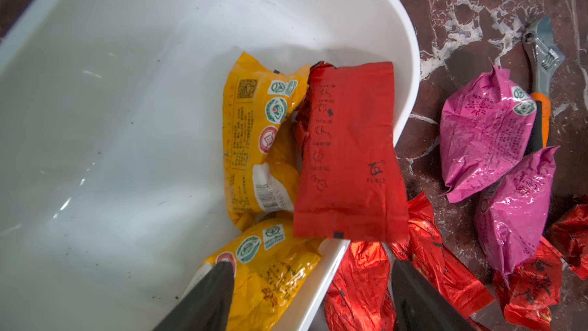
Lateral shift needed to align the end effector with the red tea bag seen at (535, 279) (centimeters)?
Answer:
Right by 22.2 centimetres.
What depth would a depth sensor at the camera report for the red tea bag seen at (535, 279) (centimeters)?
Answer:
21.7 centimetres.
